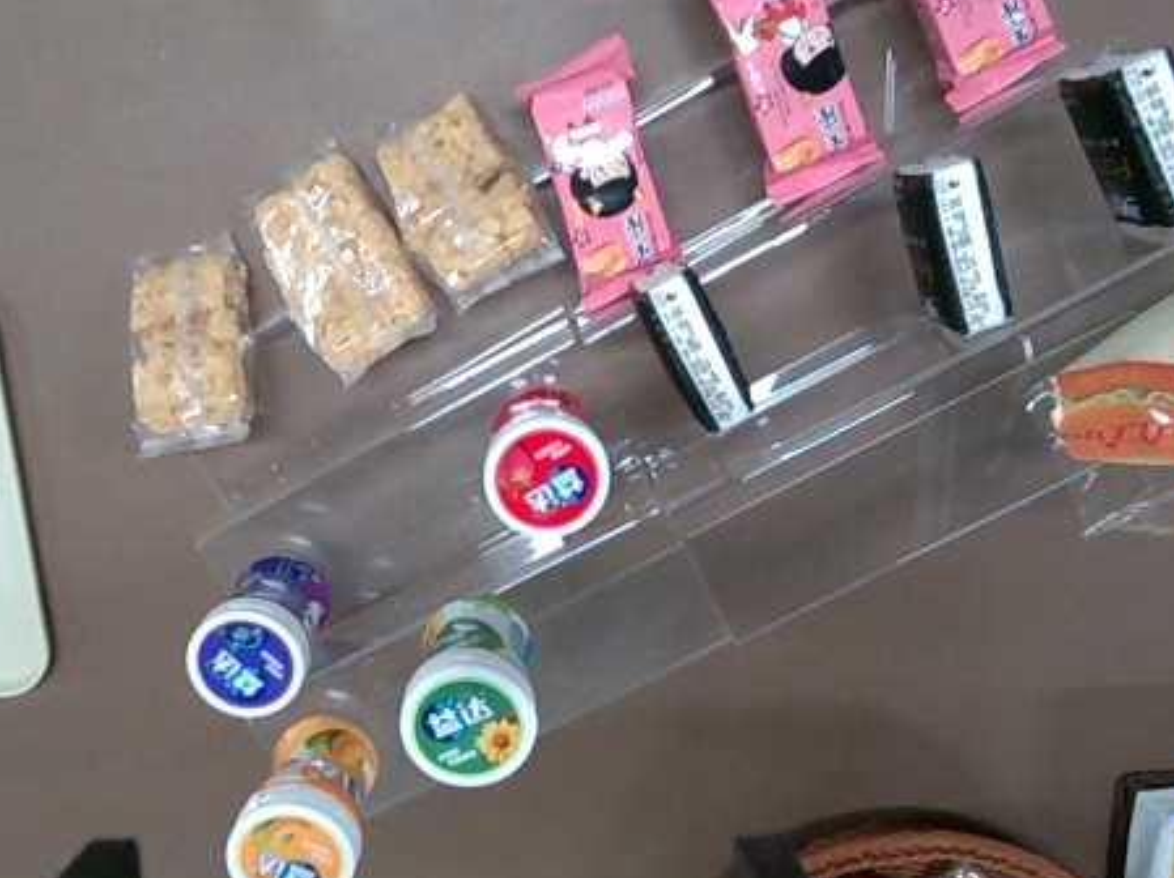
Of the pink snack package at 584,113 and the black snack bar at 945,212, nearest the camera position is the black snack bar.
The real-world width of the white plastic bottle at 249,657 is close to 0.048 m.
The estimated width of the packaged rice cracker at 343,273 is 0.076 m.
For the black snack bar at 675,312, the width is 0.030 m.
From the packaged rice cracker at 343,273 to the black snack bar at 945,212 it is 0.299 m.
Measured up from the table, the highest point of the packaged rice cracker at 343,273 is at 0.055 m.
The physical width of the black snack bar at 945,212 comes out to 0.041 m.
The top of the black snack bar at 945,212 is 0.145 m above the table.
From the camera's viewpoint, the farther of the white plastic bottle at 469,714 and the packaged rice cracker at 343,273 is the packaged rice cracker.
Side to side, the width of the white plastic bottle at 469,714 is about 0.051 m.
